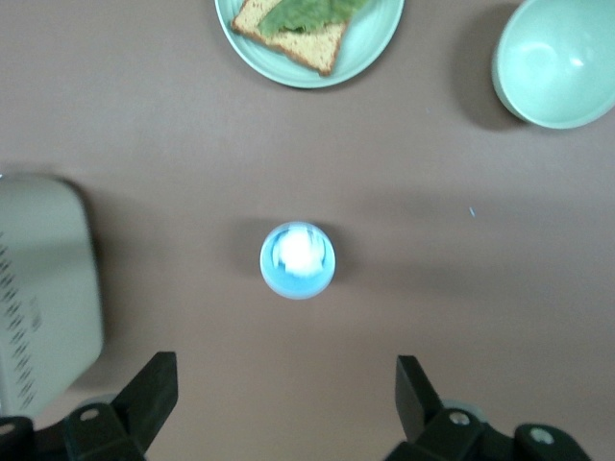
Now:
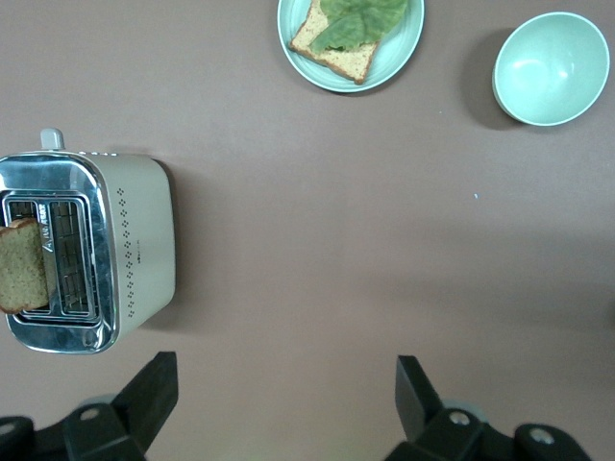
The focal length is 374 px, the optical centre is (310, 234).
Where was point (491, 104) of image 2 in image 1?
[489, 100]
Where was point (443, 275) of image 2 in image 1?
[435, 308]
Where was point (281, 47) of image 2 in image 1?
[220, 28]
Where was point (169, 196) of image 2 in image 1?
[85, 226]
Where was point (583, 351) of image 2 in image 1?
[595, 386]
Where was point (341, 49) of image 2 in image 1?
[300, 30]
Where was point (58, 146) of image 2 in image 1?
out of view
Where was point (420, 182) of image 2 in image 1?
[405, 199]
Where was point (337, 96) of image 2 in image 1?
[298, 93]
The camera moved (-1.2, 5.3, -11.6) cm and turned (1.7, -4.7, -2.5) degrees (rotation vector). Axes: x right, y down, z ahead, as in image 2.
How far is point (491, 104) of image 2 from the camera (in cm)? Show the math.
Same point in image 1: (489, 100)
Lens distortion: small
Without the rotation = (489, 100) rotated by (-1.7, 4.7, 2.5) degrees = (532, 116)
Shift in x = 532 - 491 = 41 px
Pixels from centre = 532 - 310 = 222 px
Depth = (focal length × move right - pixels from centre × move ahead) / shift = (374 × (-1.2) - 222 × (-11.6)) / 41 = (-448.8 - (-2575.2)) / 41 = 2126.4 / 41 = 51.9 cm
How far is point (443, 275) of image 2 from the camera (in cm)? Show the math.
Same point in image 1: (435, 308)
Lens distortion: small
Without the rotation = (435, 308) rotated by (-1.7, 4.7, 2.5) degrees = (467, 328)
Shift in y = 328 - 275 = 53 px
Pixels from centre = 328 - 234 = 94 px
Depth = (focal length × move down - pixels from centre × move ahead) / shift = (374 × 5.3 - 94 × (-11.6)) / 53 = (1982.2 - (-1090.4)) / 53 = 3072.6 / 53 = 58.0 cm
